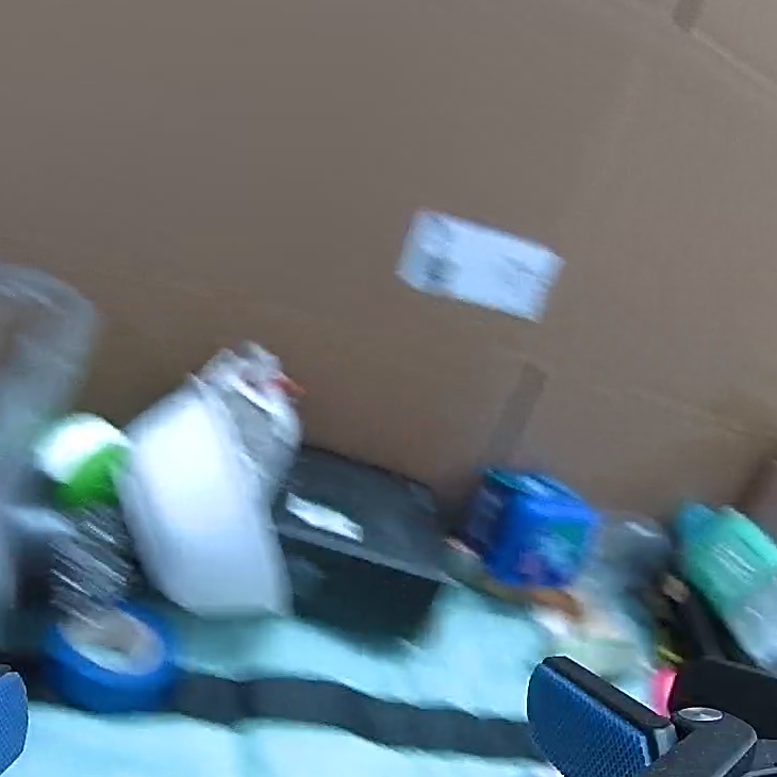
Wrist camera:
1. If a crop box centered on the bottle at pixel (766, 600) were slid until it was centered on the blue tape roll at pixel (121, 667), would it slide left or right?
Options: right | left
left
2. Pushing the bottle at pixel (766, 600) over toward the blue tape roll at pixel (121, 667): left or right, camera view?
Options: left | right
left
